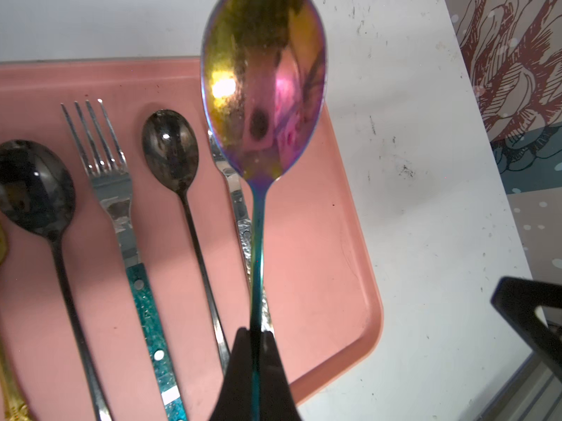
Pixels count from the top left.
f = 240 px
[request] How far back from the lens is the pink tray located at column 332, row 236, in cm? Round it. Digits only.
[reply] 24
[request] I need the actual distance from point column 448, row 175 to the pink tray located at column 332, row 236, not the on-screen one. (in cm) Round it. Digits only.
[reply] 20
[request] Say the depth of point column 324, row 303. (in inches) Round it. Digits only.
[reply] 9
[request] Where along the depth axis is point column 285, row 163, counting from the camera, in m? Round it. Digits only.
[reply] 0.09
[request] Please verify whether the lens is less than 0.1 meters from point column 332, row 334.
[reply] No
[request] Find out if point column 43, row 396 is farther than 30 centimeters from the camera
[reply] No
